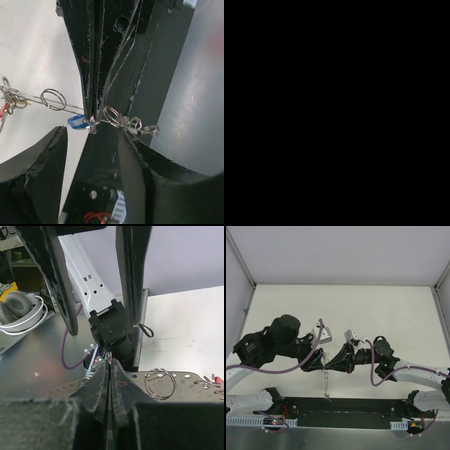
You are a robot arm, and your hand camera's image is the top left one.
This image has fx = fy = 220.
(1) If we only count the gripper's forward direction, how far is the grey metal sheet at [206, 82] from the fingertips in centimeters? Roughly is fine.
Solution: 26 cm
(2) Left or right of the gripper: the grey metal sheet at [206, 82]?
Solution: right
